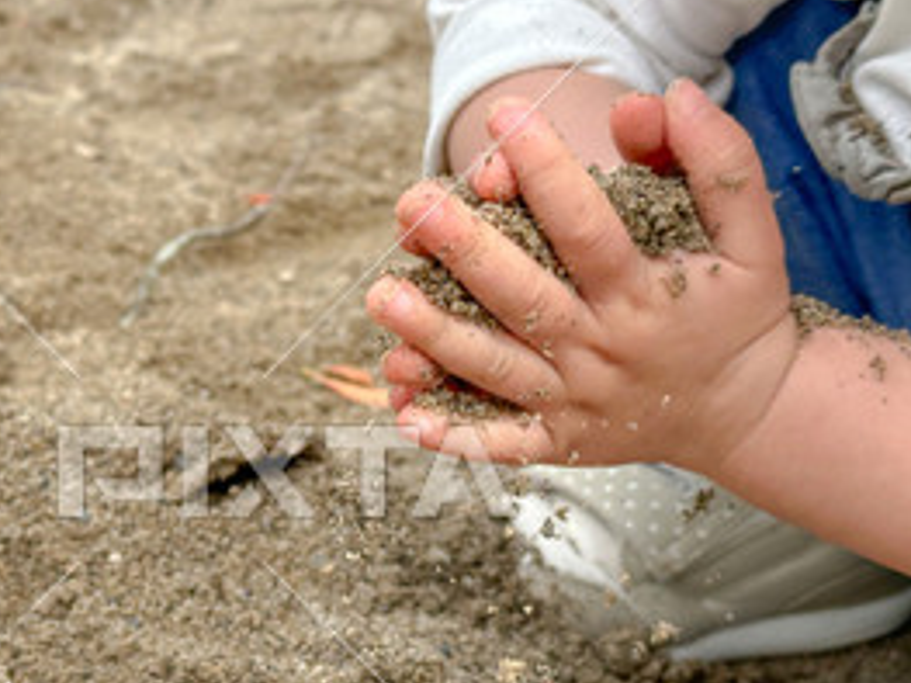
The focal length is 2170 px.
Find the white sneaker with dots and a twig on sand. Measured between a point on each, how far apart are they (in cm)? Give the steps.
White sneaker with dots: at (701, 566), depth ≈ 61.3 cm
Twig on sand: at (213, 234), depth ≈ 74.7 cm
Difference across the image ≈ 17.4 cm
Depth difference = 74.7 − 61.3 = 13.4 cm
Straight-line distance = √(difference across the image² + depth difference²) = √(17.4² + 13.4²) = 22.0 cm
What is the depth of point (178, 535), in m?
0.612
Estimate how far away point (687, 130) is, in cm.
48.6
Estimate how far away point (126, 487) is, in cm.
62.7
